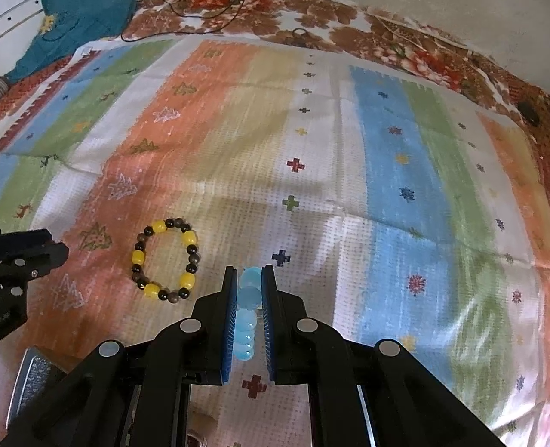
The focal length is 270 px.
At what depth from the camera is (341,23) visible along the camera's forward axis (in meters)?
0.541

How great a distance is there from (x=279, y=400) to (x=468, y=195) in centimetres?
35.3

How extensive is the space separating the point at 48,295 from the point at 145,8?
86.6 cm

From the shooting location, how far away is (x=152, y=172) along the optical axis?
27.4 centimetres

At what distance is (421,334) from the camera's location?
0.207 m

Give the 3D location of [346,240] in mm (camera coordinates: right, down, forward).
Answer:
(68, 17, 245)

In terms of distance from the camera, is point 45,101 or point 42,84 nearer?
point 45,101

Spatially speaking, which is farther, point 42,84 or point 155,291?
point 42,84

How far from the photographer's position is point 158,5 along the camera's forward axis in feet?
1.842

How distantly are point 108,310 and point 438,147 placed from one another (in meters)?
0.484

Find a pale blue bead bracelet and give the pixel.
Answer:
(245, 319)

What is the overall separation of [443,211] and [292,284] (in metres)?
0.215

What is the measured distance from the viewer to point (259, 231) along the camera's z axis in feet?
0.810

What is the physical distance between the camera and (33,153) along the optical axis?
270mm

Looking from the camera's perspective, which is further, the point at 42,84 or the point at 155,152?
the point at 42,84

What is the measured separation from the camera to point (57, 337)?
16.5cm

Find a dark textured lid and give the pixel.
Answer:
(36, 374)

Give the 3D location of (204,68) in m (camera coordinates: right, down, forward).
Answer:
(-0.119, -0.273, 0.396)

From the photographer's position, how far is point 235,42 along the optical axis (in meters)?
0.465
